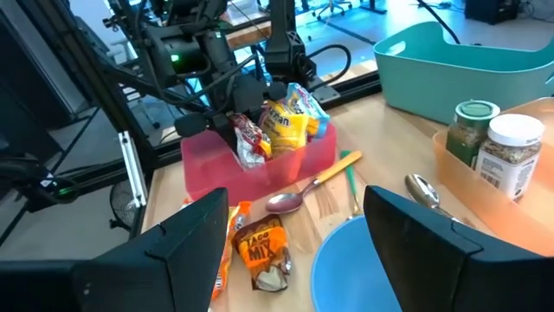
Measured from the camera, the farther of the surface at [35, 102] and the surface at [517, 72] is the surface at [35, 102].
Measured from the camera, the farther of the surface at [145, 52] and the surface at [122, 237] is the surface at [122, 237].
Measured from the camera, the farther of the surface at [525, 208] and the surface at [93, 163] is the surface at [93, 163].
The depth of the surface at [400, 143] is 19 in.
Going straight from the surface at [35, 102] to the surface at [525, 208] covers 160 in.
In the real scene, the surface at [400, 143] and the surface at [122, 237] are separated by 69 in, point to point.
